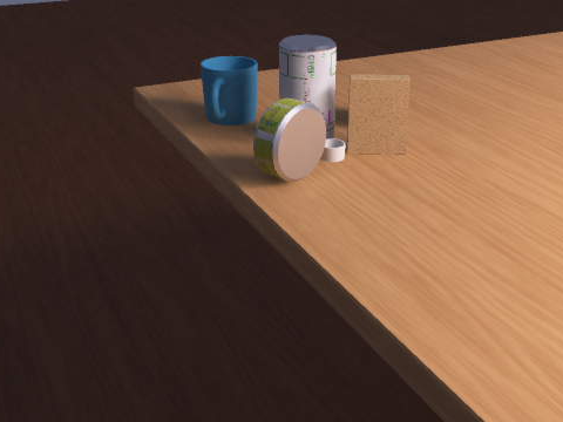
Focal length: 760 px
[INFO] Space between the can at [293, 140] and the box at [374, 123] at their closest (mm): 51
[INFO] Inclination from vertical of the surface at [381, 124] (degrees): 0
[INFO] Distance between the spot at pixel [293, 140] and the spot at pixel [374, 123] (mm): 128
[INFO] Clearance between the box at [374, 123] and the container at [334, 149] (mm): 7
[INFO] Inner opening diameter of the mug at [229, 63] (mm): 67
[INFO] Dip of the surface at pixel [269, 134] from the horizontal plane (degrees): 65
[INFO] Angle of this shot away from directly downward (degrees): 64
